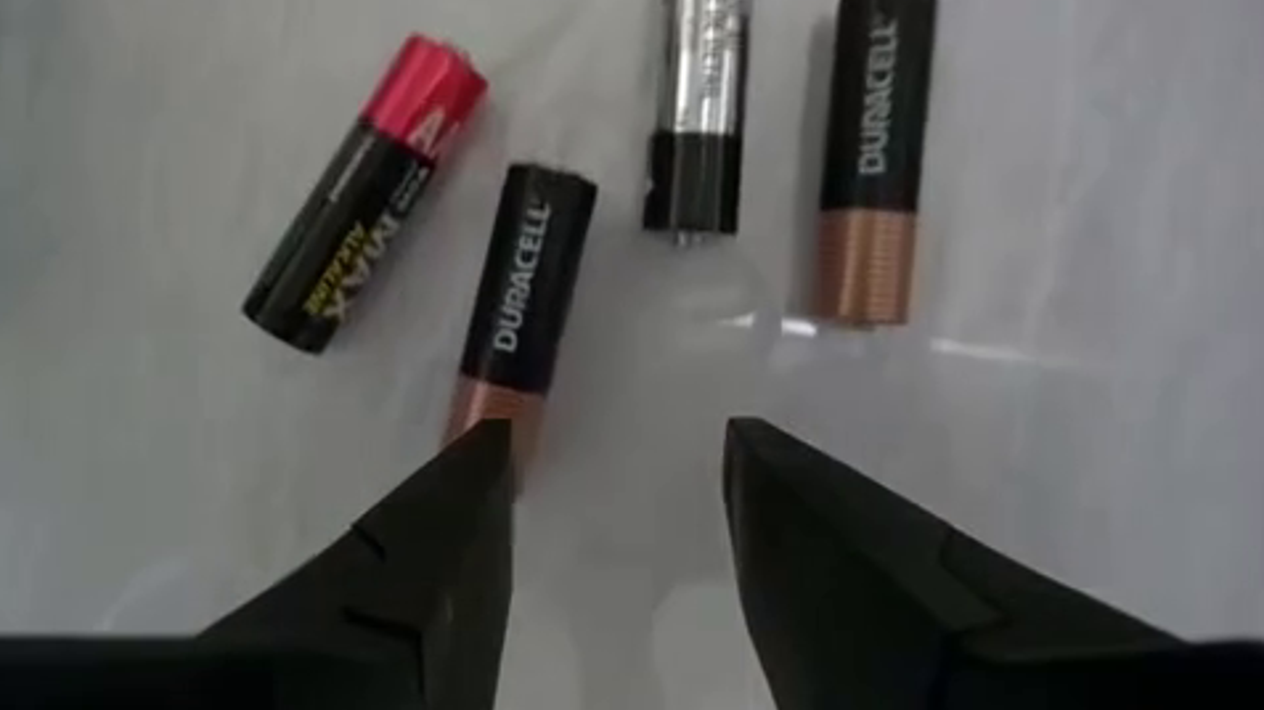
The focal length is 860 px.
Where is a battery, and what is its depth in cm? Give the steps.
Pixel: (430, 91)
Opposite edges: (279, 335), (455, 49)
Size in the image = √((455 − 279)² + (335 − 49)²) = 336 px
Actual size ≈ 4.9 cm
Depth = focal length × actual size ÷ size in the image = 860 × 4.9 ÷ 336 = 12.5 cm
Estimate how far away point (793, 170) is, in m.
0.13
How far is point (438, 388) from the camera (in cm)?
13.7
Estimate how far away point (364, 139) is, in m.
0.12
